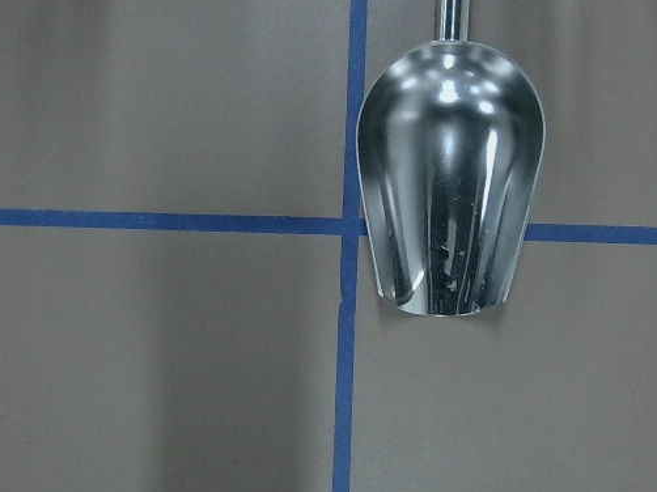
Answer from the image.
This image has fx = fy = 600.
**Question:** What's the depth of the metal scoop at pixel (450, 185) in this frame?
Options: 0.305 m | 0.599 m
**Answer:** 0.305 m

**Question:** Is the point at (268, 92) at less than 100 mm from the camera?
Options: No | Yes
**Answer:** No

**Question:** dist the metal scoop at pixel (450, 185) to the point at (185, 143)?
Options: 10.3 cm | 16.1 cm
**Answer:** 16.1 cm

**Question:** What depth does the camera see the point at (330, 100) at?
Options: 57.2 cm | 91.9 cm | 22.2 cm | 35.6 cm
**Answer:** 35.6 cm

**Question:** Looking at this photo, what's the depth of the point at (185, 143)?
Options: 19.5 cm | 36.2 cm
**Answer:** 36.2 cm

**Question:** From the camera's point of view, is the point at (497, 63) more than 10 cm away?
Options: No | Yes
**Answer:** Yes

